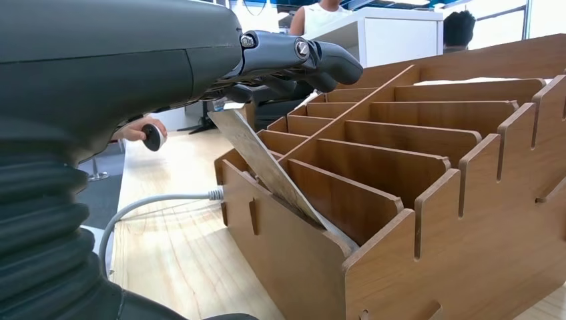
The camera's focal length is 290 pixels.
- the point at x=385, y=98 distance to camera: 20.6 cm
